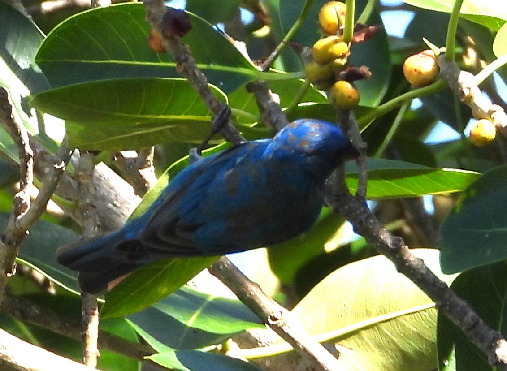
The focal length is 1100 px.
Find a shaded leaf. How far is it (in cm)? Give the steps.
Location: (132, 52)
Endpoints: (43, 44), (291, 76)
Size in pixels = √((291 - 43)² + (76 - 44)²) = 250 px
Real size ≈ 9.3 cm
Depth = focal length × real size / size in pixels = 1100 × 9.3 / 250 = 40.9 cm
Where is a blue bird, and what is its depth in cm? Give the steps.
Location: (223, 204)
Endpoints: (71, 269), (351, 145)
Size in pixels = √((351 - 71)² + (269 - 145)²) = 306 px
Real size ≈ 12.5 cm
Depth = focal length × real size / size in pixels = 1100 × 12.5 / 306 = 44.9 cm
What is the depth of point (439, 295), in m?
0.358
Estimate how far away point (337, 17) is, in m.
0.379
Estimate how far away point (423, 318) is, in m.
0.450
